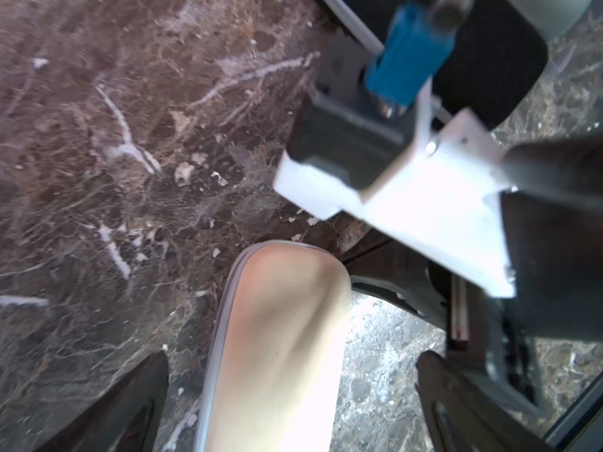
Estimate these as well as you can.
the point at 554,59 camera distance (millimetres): 227
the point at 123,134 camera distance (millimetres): 175
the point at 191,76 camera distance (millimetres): 182
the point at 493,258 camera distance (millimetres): 91
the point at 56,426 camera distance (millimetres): 167
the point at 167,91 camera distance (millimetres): 180
